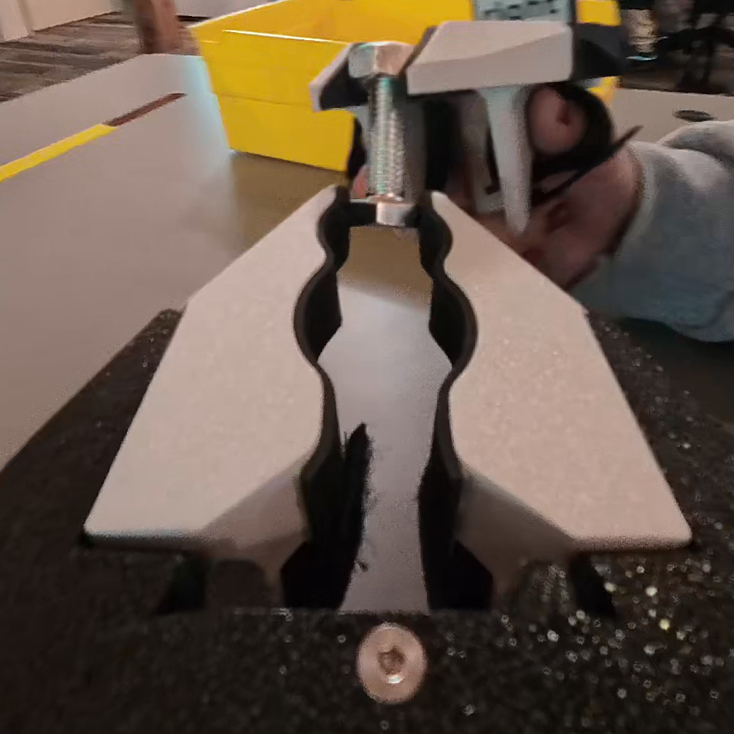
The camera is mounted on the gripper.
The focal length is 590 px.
Q: Tell me which of the silver bolt at column 386, row 138 and the yellow bin at column 283, row 78 sits nearer to the lens. Reply in plain English.
A: Of the yellow bin at column 283, row 78 and the silver bolt at column 386, row 138, the one nearer the lens is the silver bolt.
Q: For this image, determine the depth of pixel column 674, row 415. A rough figure will do. Reply in plain English.
A: From the viewpoint of this photo, pixel column 674, row 415 is 8 centimetres away.
Q: What's the camera's distance to the hex nut at column 386, row 213? A rough figure will do. Reply in plain English.
A: The depth at the hex nut at column 386, row 213 is 13 centimetres.
